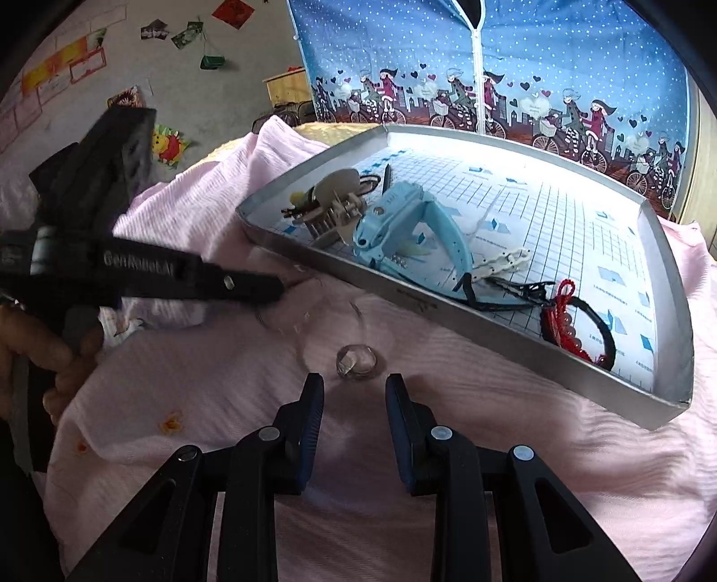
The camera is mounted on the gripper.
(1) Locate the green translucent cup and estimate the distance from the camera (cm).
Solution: Not found
(2) what depth is point (515,135) at
In cm, please.
Solution: Approx. 62 centimeters
(3) At what distance from the camera does point (451,374) appear in cm?
Solution: Approx. 12 centimeters
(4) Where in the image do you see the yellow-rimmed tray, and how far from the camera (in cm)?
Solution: Not in frame
(5) tray visible? Yes or no?
Solution: Yes
